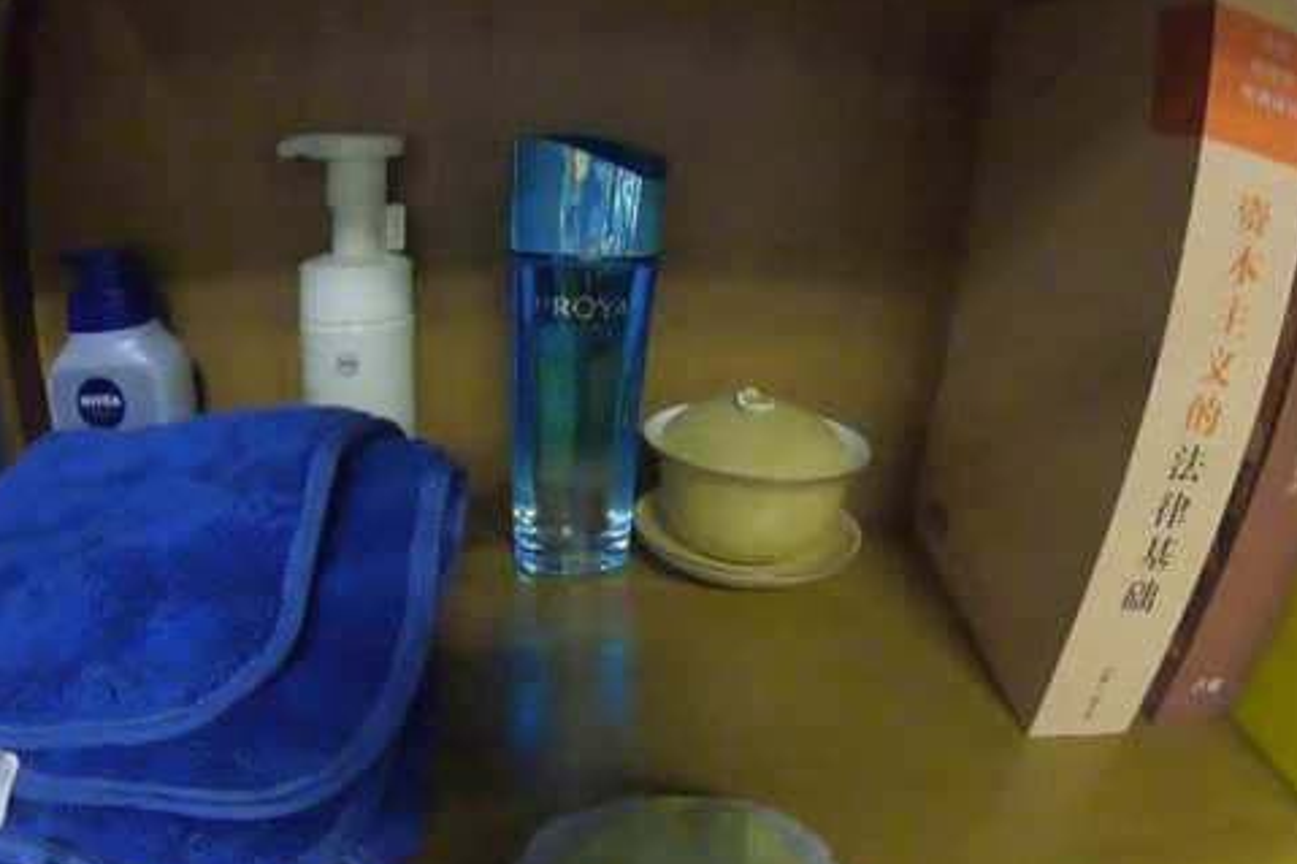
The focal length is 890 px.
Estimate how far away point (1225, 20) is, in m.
0.157
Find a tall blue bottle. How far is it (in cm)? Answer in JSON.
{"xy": [586, 356], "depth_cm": 30.8}
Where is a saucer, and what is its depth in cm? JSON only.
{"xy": [754, 578], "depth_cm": 33.7}
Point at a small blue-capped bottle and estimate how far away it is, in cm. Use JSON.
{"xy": [120, 356], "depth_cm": 29.4}
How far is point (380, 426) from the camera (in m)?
0.249
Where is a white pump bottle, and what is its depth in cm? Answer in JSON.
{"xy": [356, 288], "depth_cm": 30.2}
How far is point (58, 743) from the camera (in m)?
0.155
